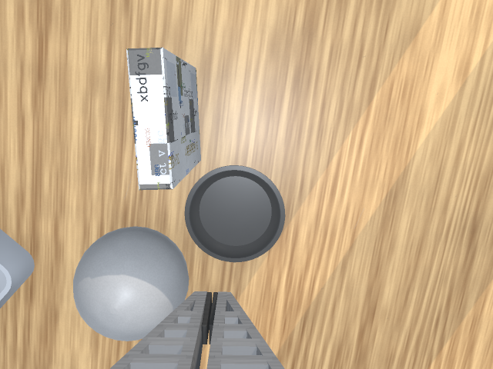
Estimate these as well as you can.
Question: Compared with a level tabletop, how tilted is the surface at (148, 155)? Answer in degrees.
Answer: 0

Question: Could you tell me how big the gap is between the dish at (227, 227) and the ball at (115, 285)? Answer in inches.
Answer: 0.4

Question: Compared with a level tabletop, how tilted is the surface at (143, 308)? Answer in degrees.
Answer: 24

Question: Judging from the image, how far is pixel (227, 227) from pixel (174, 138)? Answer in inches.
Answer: 4.0

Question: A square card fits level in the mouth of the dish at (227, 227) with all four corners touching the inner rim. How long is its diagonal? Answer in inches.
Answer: 2.3

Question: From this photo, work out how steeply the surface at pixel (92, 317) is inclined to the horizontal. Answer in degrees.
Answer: 26

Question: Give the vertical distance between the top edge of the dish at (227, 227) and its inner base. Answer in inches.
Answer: 0.3

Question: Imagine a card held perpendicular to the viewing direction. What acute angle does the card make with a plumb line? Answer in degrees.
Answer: 78

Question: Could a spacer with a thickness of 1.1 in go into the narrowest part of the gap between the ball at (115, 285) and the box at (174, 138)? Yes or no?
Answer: yes

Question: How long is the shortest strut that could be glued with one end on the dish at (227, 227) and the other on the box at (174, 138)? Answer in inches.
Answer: 0.3

